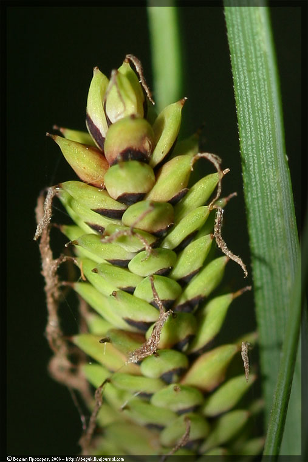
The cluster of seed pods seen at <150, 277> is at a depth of 0.038 meters.
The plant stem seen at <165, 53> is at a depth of 0.044 meters.
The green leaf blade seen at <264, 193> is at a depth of 0.038 meters.
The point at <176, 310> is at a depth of 0.040 meters.
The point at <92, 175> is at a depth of 0.038 meters.
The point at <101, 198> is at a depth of 0.038 meters.
